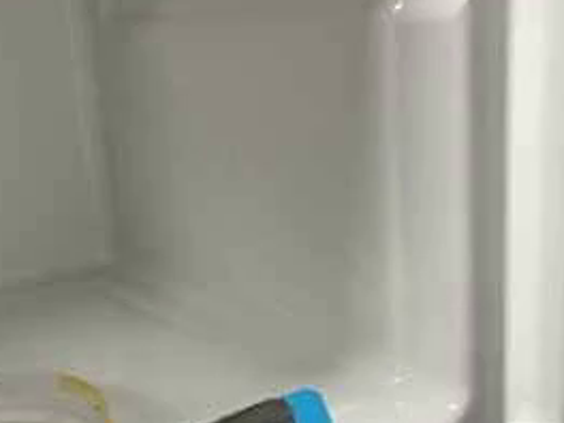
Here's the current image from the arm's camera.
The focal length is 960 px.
[request] How far back from the lens is the point at pixel (248, 178)? Roughly is fine.
[reply] 385 millimetres
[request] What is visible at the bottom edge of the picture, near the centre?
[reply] A dark grey object with a bright blue end
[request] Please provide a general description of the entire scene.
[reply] The photograph shows a close view into a plain, pale recessed space with smooth walls and rounded corners. A dark object with a bright blue end enters at the bottom edge, and a curved yellow strip is visible at the lower left. The remainder of the space appears bare.
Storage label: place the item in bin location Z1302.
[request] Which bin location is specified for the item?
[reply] The specified bin location is Z1302.
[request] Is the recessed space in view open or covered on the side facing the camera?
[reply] The recessed space is open on the side facing the camera.
